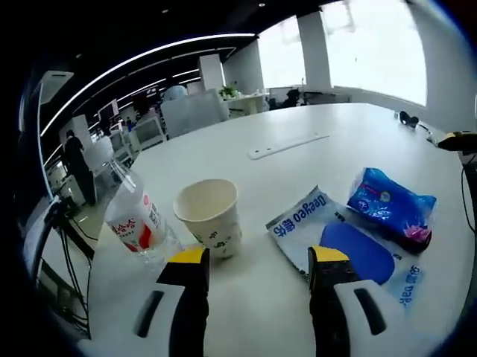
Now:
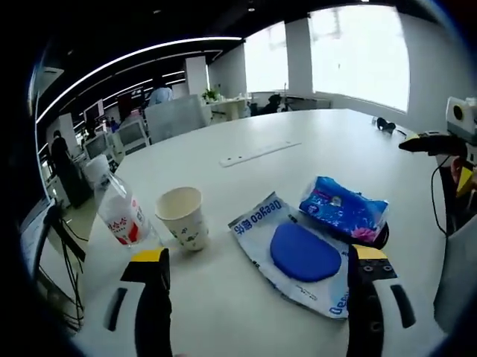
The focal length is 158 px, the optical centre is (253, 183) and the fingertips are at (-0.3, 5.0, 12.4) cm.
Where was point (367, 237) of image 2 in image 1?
[419, 236]
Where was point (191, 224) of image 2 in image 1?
[222, 226]
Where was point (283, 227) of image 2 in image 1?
[331, 226]
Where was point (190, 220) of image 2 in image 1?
[221, 221]
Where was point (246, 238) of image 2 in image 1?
[288, 241]
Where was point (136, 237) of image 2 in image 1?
[149, 243]
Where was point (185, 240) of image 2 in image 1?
[213, 246]
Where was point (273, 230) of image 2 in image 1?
[320, 231]
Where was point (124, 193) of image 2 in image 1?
[132, 186]
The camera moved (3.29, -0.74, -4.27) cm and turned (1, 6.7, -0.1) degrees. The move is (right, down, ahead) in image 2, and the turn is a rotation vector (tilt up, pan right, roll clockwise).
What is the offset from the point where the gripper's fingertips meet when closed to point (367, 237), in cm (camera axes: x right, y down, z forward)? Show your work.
Same point in image 1: (419, 236)
Lens distortion: too large to triangulate
Estimated depth ≈ 16.5 cm
Right of the camera ≈ 15.4 cm
Down from the camera ≈ 7.4 cm
From the fingertips = (right, down, depth) - fingertips = (15.4, 7.4, 16.5) - (-0.3, 5.0, 12.4) = (15.7, 2.4, 4.1) cm
Is that point where the fingertips would close? no
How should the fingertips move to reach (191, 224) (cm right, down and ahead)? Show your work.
Same point in image 1: (222, 226)
Lens distortion: too large to triangulate
Estimated depth ≈ 18.3 cm
Right of the camera ≈ -7.9 cm
Down from the camera ≈ 5.2 cm
From the fingertips = (right, down, depth) - fingertips = (-7.9, 5.2, 18.3) - (-0.3, 5.0, 12.4) = (-7.6, 0.2, 5.9) cm
Is that point where the fingertips would close? no
